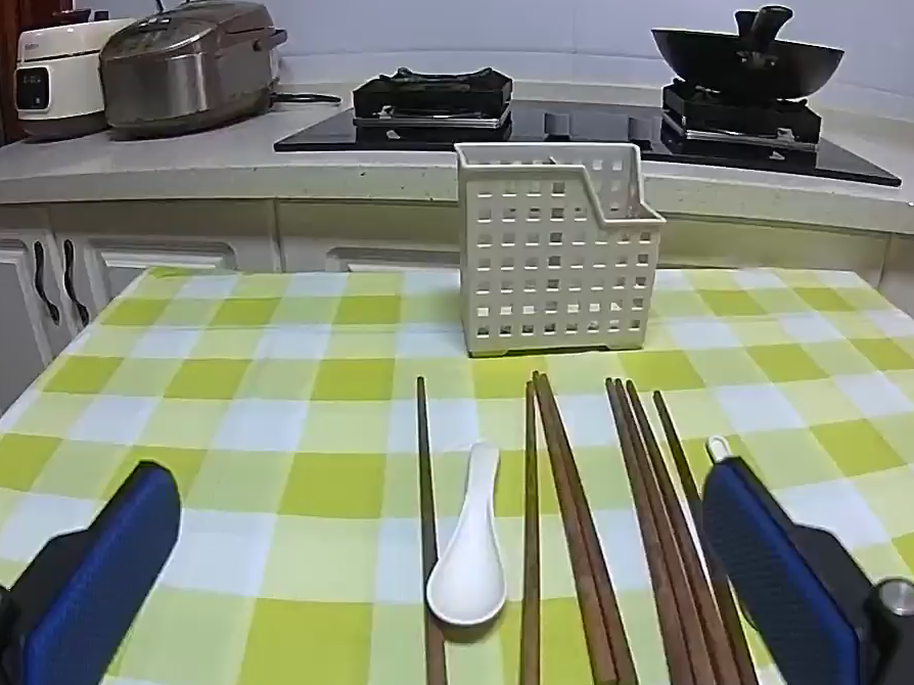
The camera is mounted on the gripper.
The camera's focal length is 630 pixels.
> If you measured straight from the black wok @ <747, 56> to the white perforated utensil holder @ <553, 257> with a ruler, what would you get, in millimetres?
503
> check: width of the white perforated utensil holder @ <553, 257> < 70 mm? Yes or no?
no
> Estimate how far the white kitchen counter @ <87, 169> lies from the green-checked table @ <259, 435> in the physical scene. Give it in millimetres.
576
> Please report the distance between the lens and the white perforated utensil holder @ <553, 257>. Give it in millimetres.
448
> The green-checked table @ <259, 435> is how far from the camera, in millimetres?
387
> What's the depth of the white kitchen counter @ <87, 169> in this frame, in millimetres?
751
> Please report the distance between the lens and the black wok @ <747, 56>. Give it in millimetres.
715
